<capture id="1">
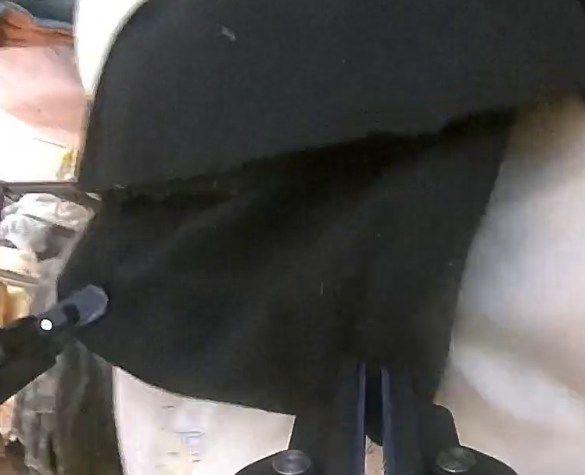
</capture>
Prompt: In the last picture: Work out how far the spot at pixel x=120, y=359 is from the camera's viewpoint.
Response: about 0.222 meters

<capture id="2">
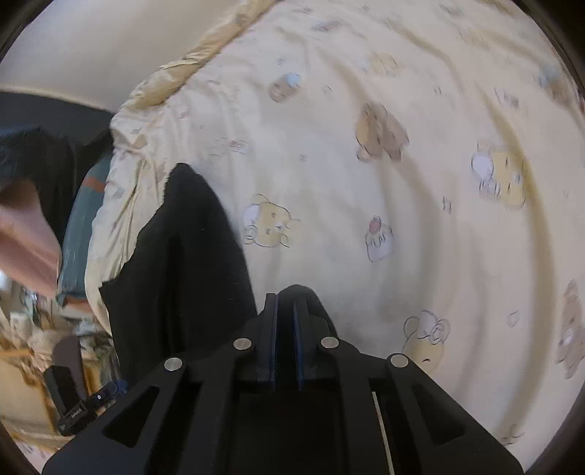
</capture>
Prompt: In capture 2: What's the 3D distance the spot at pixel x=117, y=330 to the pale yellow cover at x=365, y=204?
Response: about 0.532 meters

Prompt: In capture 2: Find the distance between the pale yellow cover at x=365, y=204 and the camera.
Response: about 0.166 meters

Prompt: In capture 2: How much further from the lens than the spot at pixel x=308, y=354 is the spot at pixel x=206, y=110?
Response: about 0.305 meters

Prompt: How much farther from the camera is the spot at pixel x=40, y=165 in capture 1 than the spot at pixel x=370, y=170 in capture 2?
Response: 1.946 meters

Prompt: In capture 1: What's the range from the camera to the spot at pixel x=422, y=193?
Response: about 0.135 meters

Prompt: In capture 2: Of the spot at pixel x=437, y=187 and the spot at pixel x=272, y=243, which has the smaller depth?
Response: the spot at pixel x=437, y=187

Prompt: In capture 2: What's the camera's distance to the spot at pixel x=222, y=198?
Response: about 0.282 meters

